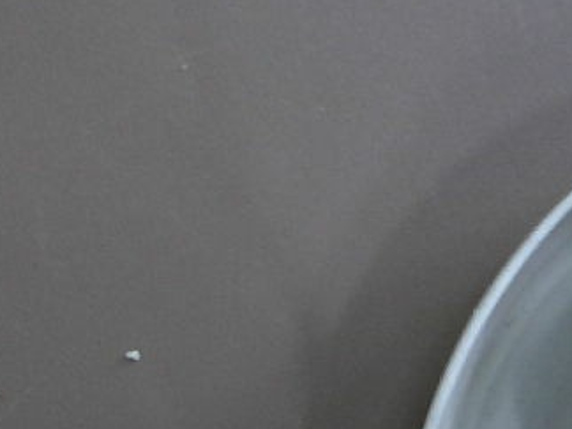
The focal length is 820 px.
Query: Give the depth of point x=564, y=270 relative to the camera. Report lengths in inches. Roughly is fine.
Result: 7 inches
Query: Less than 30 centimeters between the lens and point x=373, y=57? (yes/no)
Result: Yes
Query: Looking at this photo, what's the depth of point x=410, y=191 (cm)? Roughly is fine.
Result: 18 centimeters
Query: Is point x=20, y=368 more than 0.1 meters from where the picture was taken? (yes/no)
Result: Yes
